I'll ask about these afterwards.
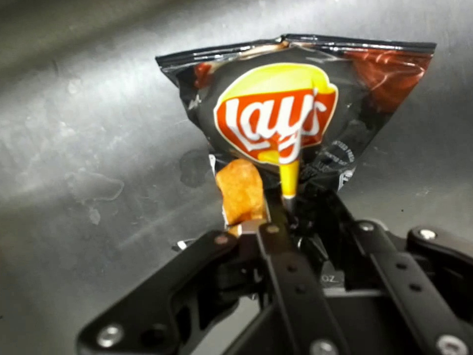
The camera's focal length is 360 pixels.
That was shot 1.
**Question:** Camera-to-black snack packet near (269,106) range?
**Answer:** 13.2 centimeters

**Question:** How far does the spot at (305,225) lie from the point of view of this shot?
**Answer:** 15.0 centimeters

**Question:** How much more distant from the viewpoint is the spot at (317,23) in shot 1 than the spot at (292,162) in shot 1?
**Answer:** 5.6 centimeters

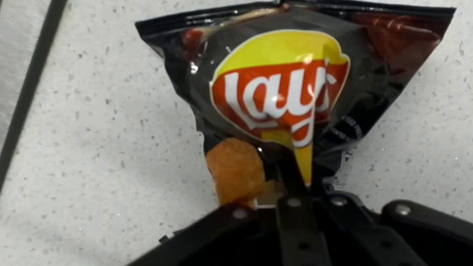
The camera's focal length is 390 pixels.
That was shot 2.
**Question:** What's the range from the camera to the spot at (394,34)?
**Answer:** 14.7 centimeters

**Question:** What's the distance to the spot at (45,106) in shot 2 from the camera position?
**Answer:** 21.2 centimeters

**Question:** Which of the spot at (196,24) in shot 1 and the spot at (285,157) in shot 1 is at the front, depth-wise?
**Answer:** the spot at (285,157) in shot 1

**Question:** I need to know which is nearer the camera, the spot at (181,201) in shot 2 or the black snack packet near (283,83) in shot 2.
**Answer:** the black snack packet near (283,83) in shot 2

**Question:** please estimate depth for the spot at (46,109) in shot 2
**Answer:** 21.3 centimeters

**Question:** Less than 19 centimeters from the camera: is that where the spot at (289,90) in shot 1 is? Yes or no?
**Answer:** yes

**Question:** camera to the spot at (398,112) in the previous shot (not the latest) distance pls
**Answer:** 21.0 centimeters

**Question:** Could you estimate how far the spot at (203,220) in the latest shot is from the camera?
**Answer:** 11.5 centimeters

